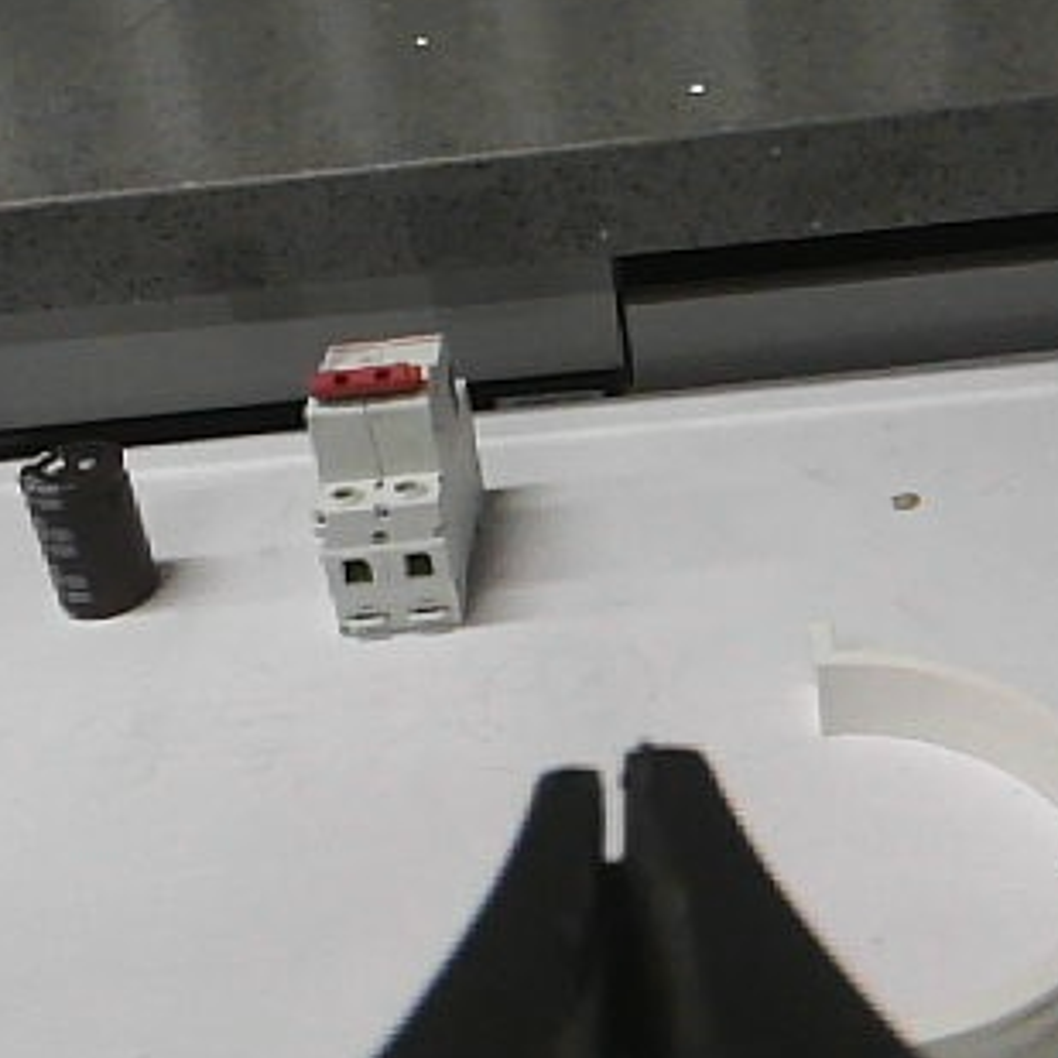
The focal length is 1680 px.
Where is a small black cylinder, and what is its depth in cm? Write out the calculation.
Position in the image: (80, 494)
Opposite edges: (64, 445), (114, 616)
Apparent size = sqrt((114 - 64)^2 + (616 - 445)^2) = 178 px
Real size ≈ 5.3 cm
Distance = focal length * real size / apparent size = 1680 * 5.3 / 178 = 50.0 cm
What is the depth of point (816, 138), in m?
0.54
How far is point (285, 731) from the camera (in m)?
0.45
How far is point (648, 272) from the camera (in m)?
0.59
